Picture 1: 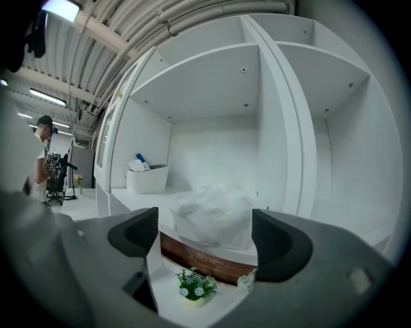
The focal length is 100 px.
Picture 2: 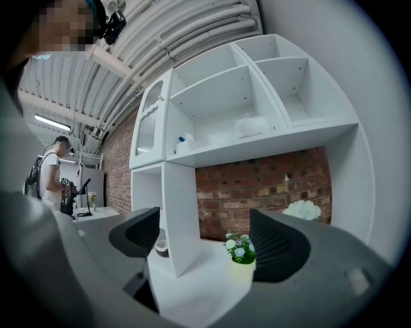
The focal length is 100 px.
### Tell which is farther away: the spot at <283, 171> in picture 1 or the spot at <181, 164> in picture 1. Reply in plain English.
In terms of distance to the camera, between the spot at <283, 171> in picture 1 and the spot at <181, 164> in picture 1 the larger belongs to the spot at <181, 164> in picture 1.

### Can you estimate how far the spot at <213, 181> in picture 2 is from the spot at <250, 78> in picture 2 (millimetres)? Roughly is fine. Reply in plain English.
The distance of the spot at <250, 78> in picture 2 from the spot at <213, 181> in picture 2 is about 549mm.

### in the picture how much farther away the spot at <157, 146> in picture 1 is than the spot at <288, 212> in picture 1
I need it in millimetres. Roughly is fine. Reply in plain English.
Compared with the spot at <288, 212> in picture 1, the spot at <157, 146> in picture 1 is farther from the lens by 316mm.

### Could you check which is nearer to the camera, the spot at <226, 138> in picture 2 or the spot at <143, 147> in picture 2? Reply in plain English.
Between the spot at <143, 147> in picture 2 and the spot at <226, 138> in picture 2, the nearer to the camera turns out to be the spot at <143, 147> in picture 2.

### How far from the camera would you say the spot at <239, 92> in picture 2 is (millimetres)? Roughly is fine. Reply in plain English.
Relative to the camera, the spot at <239, 92> in picture 2 sits at a depth of 394mm.

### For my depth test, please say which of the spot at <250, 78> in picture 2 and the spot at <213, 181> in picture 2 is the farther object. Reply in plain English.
Given the spot at <250, 78> in picture 2 and the spot at <213, 181> in picture 2, the farther one from the lens is the spot at <213, 181> in picture 2.

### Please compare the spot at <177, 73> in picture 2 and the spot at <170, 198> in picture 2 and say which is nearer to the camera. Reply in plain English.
The spot at <177, 73> in picture 2 and the spot at <170, 198> in picture 2 differ in depth, and the closer of them is the spot at <170, 198> in picture 2.

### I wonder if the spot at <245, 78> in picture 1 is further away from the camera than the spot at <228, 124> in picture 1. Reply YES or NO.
NO

